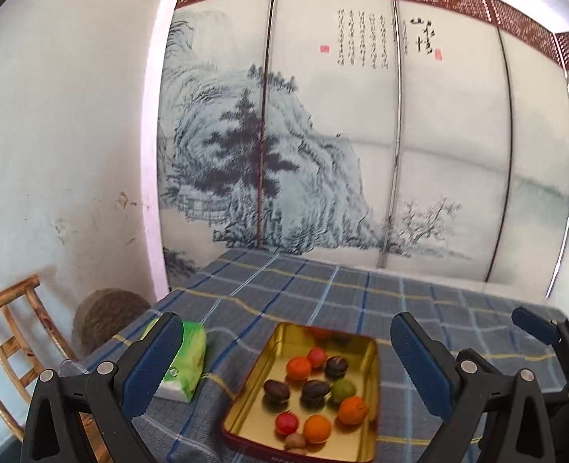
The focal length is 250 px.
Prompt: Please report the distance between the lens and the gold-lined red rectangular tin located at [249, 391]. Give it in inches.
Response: The gold-lined red rectangular tin located at [249, 391] sits about 11.4 inches away.

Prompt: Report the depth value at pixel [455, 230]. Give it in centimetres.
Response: Somewhere near 78.6 centimetres.

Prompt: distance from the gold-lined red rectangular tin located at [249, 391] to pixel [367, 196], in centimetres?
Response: 75.8 centimetres or so.

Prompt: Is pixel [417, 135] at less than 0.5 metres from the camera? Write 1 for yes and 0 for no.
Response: 0

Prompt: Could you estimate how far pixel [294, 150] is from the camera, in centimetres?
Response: Estimated at 86.2 centimetres.

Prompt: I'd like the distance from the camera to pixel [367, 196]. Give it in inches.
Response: About 34.0 inches from the camera.

